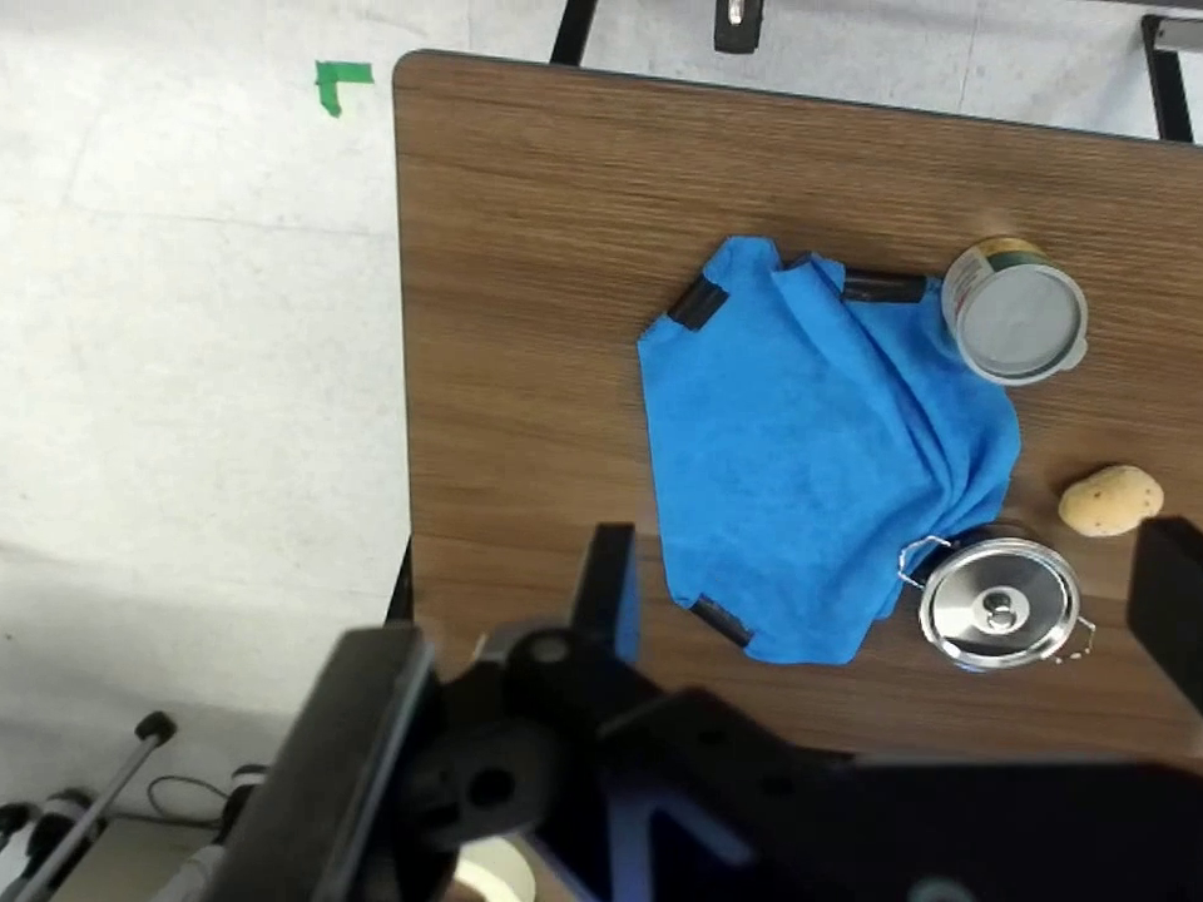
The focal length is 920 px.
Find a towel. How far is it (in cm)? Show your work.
Location: (832, 436)
Endpoints: (677, 309), (907, 544)
Apparent size = √((907 − 677)² + (544 − 309)²) = 329 px
Real size ≈ 21.8 cm
Distance = focal length × real size / apparent size = 920 × 21.8 / 329 = 61.0 cm
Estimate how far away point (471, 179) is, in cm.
53.1
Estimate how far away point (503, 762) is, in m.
0.111
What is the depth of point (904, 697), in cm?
69.1
